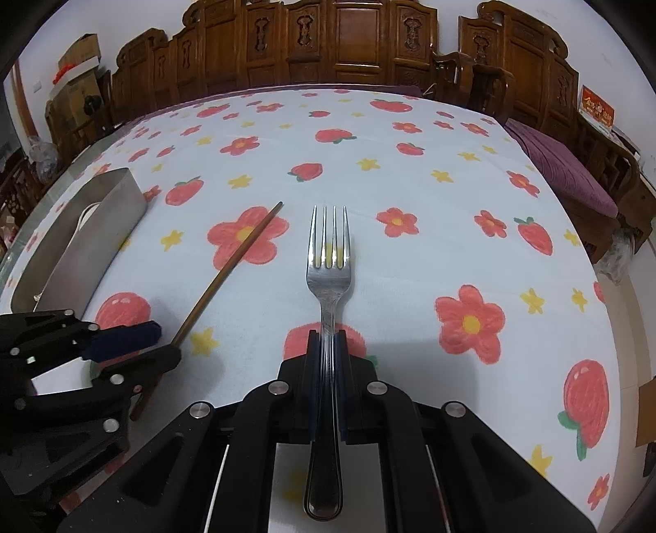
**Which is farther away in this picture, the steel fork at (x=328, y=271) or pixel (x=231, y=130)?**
pixel (x=231, y=130)

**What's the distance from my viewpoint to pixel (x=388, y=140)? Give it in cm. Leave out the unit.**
28.7

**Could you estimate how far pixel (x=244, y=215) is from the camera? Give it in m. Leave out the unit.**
0.210

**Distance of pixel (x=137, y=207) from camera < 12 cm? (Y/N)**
N

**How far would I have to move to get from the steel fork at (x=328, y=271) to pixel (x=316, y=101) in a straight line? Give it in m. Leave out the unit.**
0.409

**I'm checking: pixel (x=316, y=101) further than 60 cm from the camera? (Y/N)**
N

